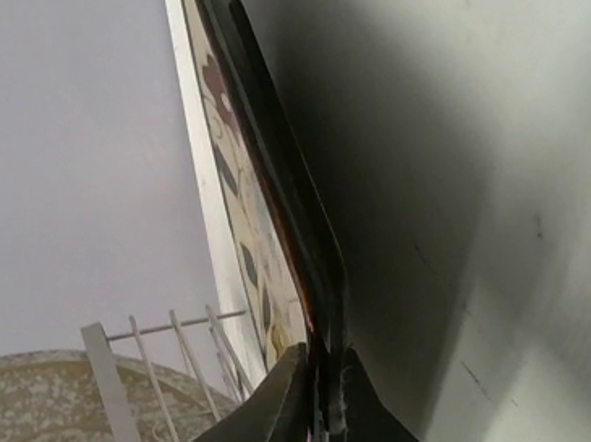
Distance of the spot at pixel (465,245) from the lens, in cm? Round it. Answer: Around 16 centimeters
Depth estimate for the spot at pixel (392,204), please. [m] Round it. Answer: Around 0.20 meters
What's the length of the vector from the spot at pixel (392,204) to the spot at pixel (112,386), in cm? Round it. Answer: Around 28 centimeters
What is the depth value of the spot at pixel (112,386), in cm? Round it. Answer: Around 41 centimeters
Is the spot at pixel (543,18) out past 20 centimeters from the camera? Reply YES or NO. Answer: NO
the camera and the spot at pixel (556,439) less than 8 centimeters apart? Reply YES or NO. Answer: NO
